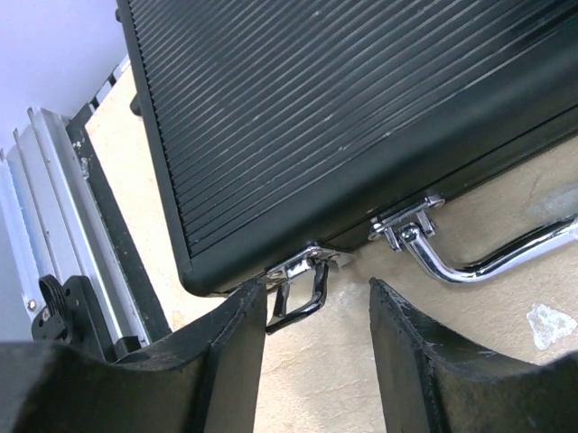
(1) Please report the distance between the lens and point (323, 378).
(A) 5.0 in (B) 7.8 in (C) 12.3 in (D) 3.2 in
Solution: (B) 7.8 in
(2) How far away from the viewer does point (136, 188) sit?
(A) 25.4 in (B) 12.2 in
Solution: (B) 12.2 in
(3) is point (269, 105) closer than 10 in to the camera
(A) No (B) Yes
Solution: (B) Yes
